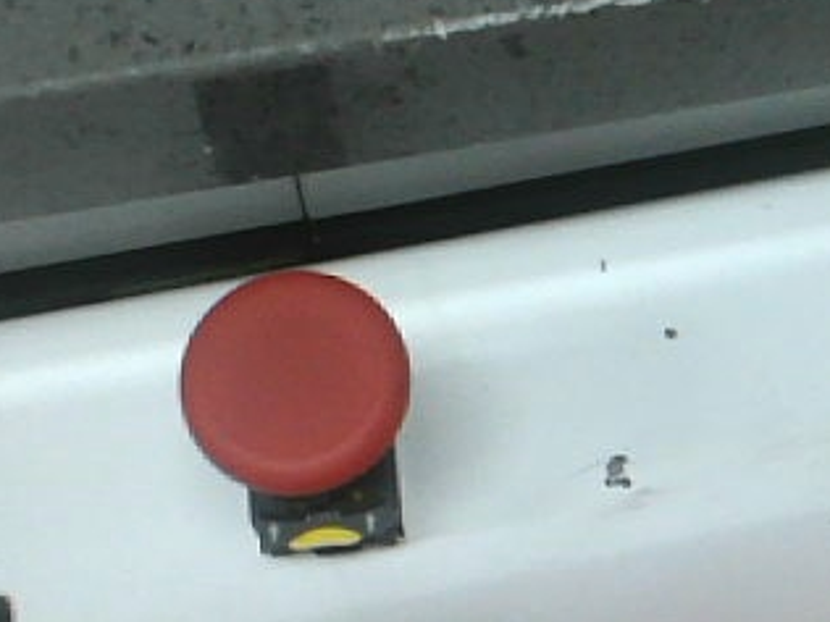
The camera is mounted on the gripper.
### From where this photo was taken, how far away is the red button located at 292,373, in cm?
21.6 centimetres

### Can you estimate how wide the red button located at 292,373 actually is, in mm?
38 millimetres

